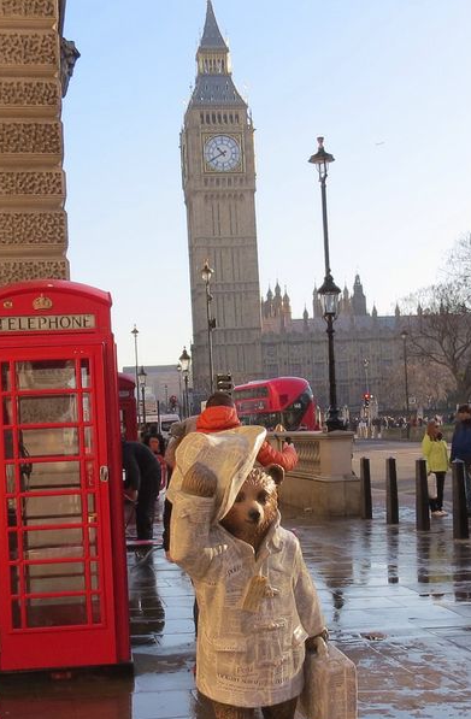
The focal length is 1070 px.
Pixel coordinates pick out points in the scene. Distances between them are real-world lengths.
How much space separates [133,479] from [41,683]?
16.2ft

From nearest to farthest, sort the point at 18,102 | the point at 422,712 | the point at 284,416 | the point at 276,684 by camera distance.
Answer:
1. the point at 276,684
2. the point at 422,712
3. the point at 18,102
4. the point at 284,416

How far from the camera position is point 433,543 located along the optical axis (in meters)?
13.7

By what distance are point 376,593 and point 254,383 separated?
137 ft

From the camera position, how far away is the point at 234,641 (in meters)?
3.50

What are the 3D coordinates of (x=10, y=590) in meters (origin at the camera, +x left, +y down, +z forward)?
(1.41, 1.45, 6.68)

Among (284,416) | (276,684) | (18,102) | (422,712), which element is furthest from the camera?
(284,416)

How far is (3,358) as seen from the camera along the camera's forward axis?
22.0 ft

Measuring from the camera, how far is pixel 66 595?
676 cm

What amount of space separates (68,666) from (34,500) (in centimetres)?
109

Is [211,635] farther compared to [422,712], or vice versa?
[422,712]

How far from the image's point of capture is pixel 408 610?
9017 mm

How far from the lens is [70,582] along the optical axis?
677 cm

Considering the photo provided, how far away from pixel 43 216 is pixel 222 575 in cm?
613

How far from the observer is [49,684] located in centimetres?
676

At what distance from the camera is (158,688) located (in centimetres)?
656

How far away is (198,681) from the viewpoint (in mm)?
3608

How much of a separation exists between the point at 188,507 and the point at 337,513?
14.9m

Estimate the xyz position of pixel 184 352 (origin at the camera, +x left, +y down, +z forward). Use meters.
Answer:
(2.19, -0.31, 46.48)

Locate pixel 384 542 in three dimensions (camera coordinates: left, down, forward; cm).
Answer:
(-198, 243, 1412)

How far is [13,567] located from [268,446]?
135 inches

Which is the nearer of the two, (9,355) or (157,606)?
(9,355)
